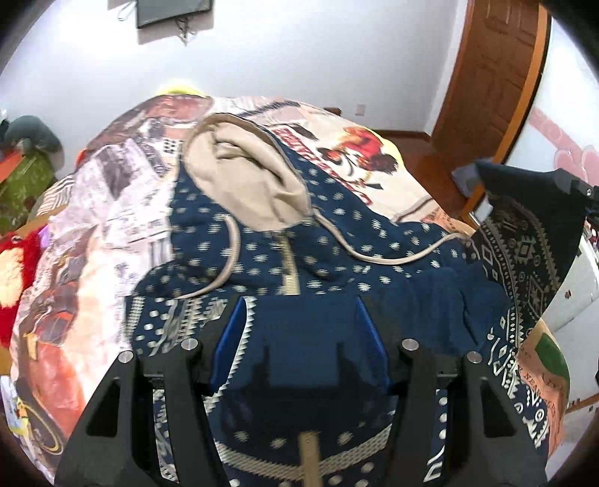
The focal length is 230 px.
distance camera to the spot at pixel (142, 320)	22.3 cm
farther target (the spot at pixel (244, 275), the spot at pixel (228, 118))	The spot at pixel (228, 118)
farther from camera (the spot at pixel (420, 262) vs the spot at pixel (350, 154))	The spot at pixel (350, 154)
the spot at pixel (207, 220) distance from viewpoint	25.0 cm
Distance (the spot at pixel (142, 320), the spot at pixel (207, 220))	15.2 cm
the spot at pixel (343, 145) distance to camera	43.2 cm
